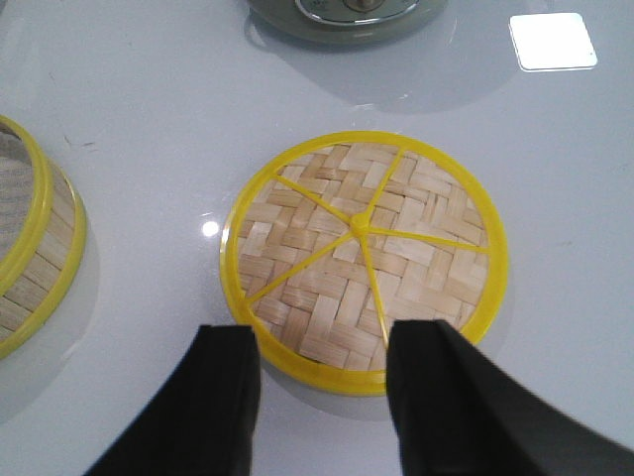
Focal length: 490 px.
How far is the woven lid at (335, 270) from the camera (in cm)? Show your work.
True size: about 21.7 cm
Edge pixels: (242, 322), (482, 190)
Size in pixels = sqrt((482 - 242)^2 + (322 - 190)^2) = 274 px
Distance = focal length * true size / size in pixels = 490 * 21.7 / 274 = 38.8 cm
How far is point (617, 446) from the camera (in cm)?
6.3
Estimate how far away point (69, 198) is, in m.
0.407
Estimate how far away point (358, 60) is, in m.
0.502
